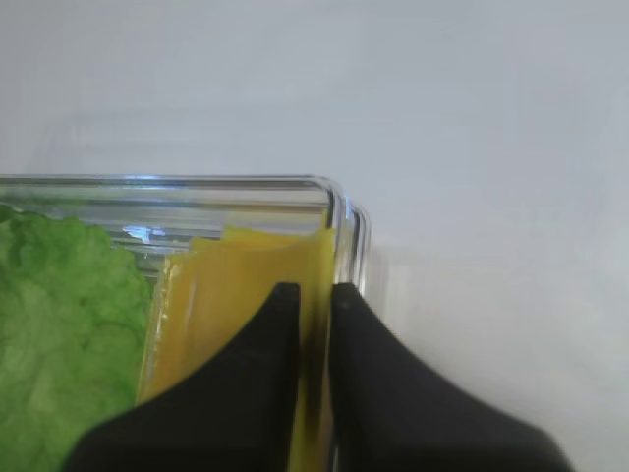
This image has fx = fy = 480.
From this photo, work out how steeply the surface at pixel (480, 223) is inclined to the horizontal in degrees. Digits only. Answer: 0
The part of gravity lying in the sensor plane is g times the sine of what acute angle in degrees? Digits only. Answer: 26
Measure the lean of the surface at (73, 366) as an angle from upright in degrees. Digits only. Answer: 81
